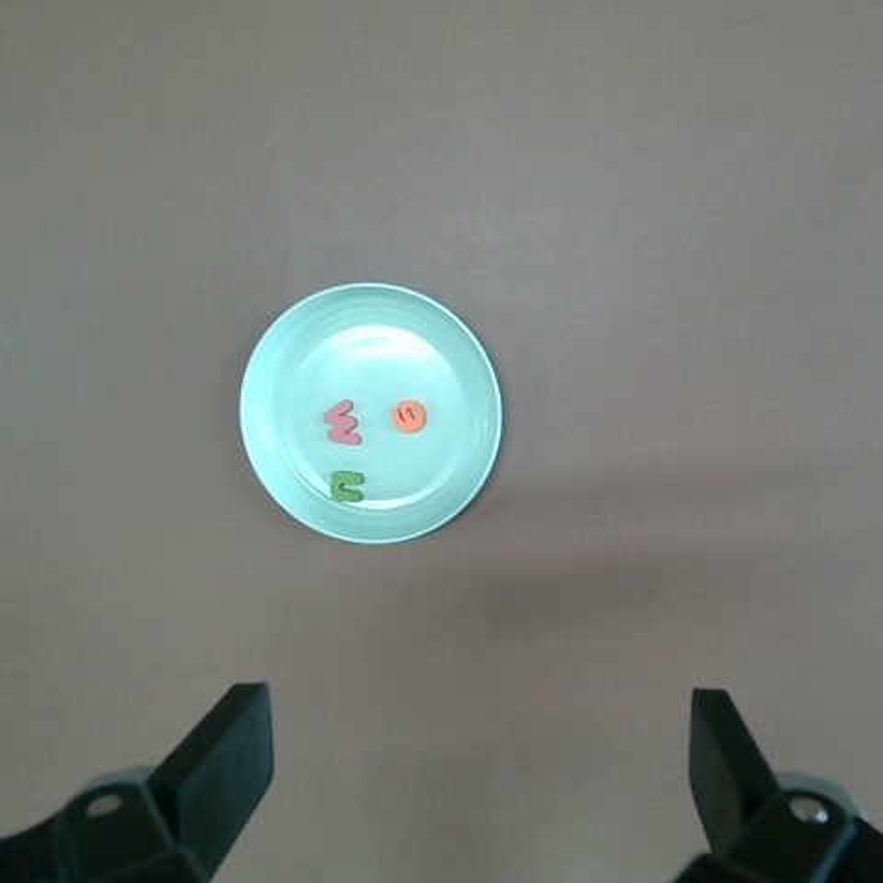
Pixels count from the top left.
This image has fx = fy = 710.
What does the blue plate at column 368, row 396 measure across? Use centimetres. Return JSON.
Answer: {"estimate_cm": 19.8}
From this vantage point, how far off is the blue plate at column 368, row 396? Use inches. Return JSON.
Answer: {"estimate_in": 22.1}
